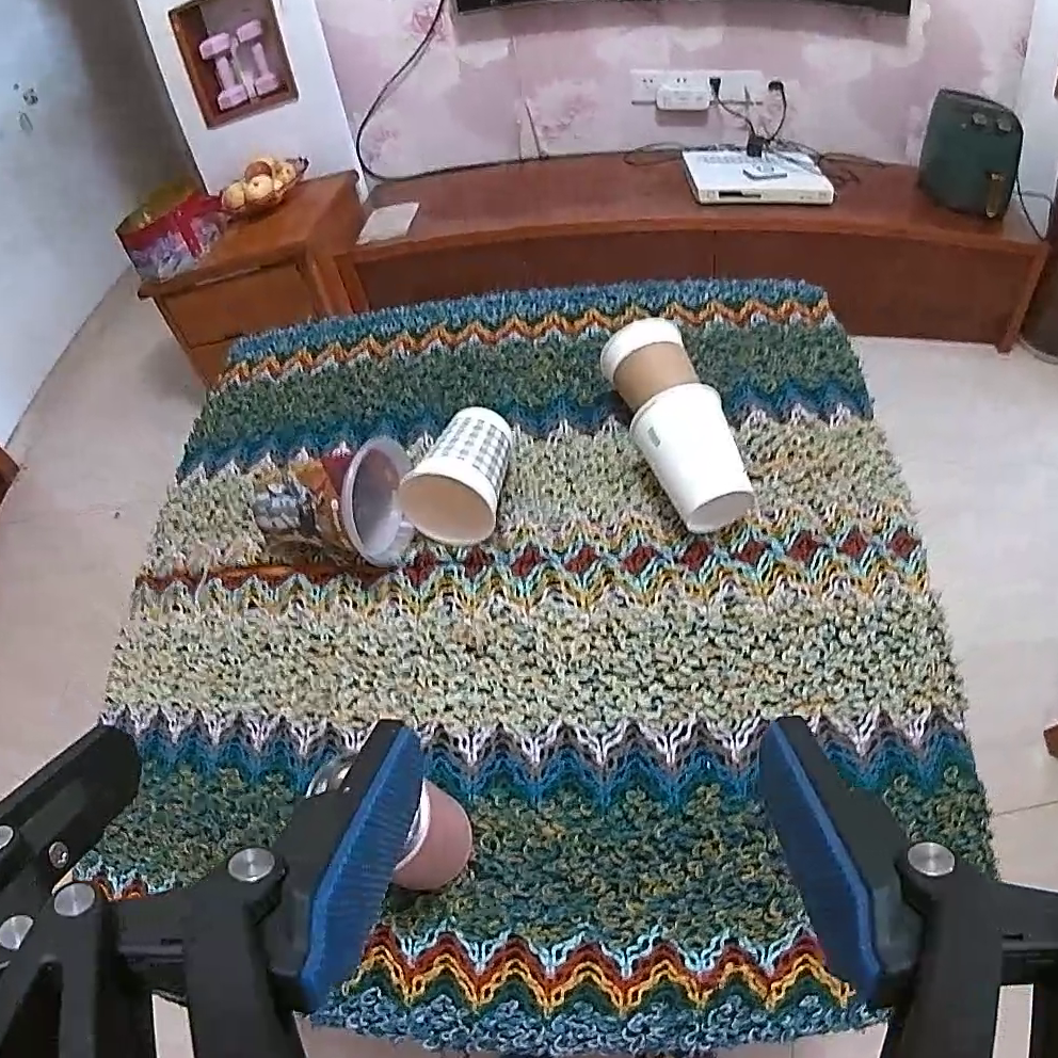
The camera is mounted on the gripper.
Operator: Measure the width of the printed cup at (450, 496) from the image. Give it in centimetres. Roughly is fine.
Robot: About 6 centimetres across.
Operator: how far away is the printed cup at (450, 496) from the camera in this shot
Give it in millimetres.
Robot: It's roughly 433 millimetres from the lens.
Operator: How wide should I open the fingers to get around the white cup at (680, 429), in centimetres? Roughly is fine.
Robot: 6 centimetres wide.
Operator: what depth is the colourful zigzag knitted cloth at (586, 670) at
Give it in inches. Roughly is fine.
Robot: The depth is 16 inches.
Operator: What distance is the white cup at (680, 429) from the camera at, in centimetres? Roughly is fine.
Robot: Roughly 44 centimetres from the viewpoint.
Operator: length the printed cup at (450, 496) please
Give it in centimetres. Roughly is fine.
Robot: I'd guess 10 centimetres.
